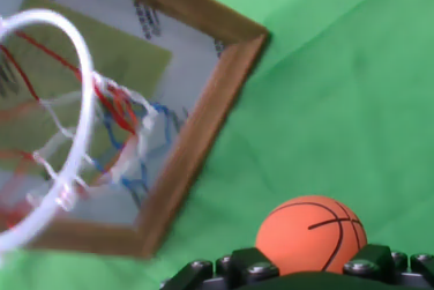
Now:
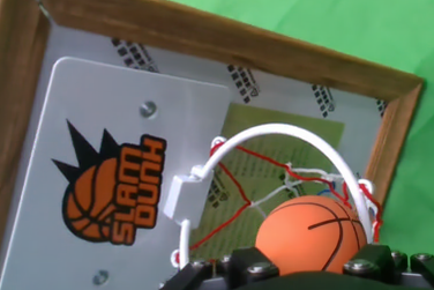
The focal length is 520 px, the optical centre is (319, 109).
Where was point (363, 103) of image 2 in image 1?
[197, 38]
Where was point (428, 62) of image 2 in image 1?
[277, 17]
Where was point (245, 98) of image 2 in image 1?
out of view
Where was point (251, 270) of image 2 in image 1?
on the gripper
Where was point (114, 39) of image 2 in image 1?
out of view
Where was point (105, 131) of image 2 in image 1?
out of view
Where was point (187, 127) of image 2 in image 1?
out of view
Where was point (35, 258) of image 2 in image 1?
out of view
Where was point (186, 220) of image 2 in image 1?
out of view
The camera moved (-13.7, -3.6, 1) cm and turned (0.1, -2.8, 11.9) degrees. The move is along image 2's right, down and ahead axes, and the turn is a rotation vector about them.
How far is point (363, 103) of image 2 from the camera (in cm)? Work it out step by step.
In image 1: (197, 38)
Lens distortion: small
With the camera's turn undone = (197, 38) rotated by (-0.1, 2.8, -11.9) degrees = (212, 63)
Shift in x = 212 - 363 = -151 px
Pixels from centre = 212 - 319 = -107 px
Depth = (focal length * move right - pixels from centre * move ahead) / shift = (520 * (-13.7) - (-107) * 1) / (-151) = (-7124 - (-107)) / (-151) = -7017 / (-151) = 46.5 cm
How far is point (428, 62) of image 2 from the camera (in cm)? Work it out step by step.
In image 1: (277, 17)
Lens distortion: small
With the camera's turn undone = (277, 17) rotated by (-0.1, 2.8, -11.9) degrees = (284, 26)
Shift in x = 284 - 428 = -144 px
Pixels from centre = 284 - 319 = -35 px
Depth = (focal length * move right - pixels from centre * move ahead) / shift = (520 * (-13.7) - (-35) * 1) / (-144) = (-7124 - (-35)) / (-144) = -7089 / (-144) = 49.2 cm
